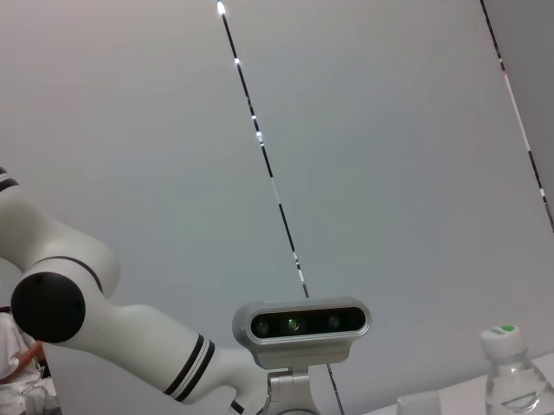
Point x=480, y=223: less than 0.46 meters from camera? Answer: No.
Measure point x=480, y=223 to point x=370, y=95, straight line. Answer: Around 0.274 meters.
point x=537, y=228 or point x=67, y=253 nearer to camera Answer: Point x=67, y=253.
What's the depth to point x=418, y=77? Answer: Around 0.858 meters.
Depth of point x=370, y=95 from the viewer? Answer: Around 0.856 meters.
